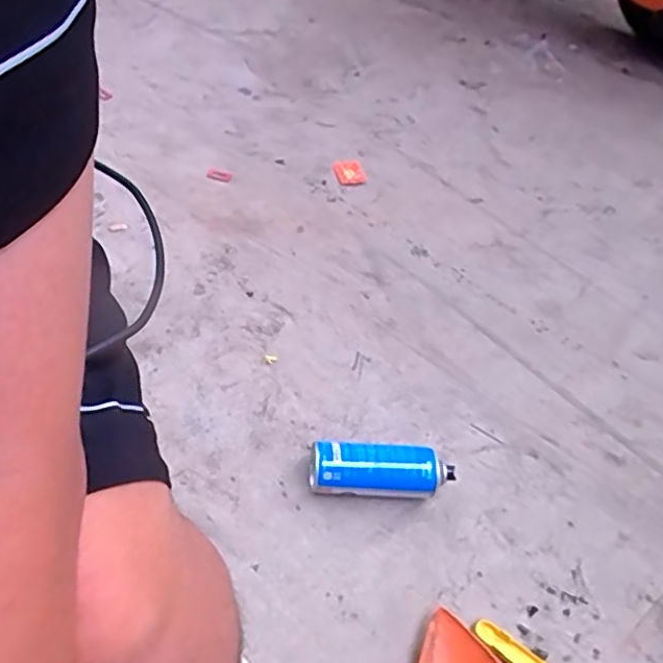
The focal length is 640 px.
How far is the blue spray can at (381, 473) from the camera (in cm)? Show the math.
Opposite edges: (309, 468), (456, 477)
Real size ~ 18.6 cm
Size in the image = sqrt((456 - 309)**2 + (477 - 468)**2) = 147 px
Distance from the camera = focal length * real size / size in the image = 640 * 18.6 / 147 = 81.0 cm
